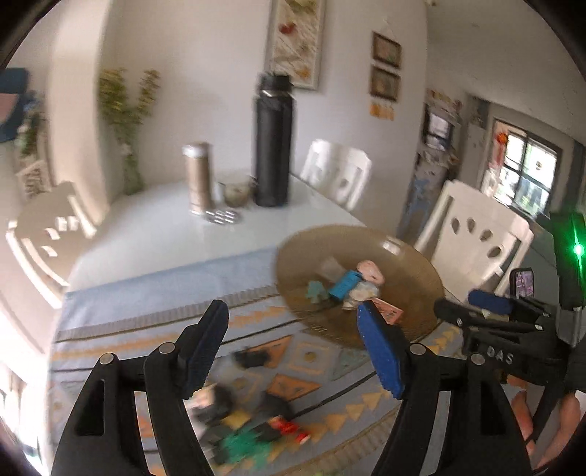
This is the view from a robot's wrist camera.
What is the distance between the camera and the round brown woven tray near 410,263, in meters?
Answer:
Close to 0.365 m.
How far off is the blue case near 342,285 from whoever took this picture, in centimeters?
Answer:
I'd say 36.4 cm.
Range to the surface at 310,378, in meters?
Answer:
Maybe 0.241 m.
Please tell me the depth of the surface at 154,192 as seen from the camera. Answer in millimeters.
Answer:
About 738 mm.
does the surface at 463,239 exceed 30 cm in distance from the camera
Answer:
Yes.
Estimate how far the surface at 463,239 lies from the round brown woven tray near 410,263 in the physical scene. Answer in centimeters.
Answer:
Roughly 41.4 cm in a straight line.
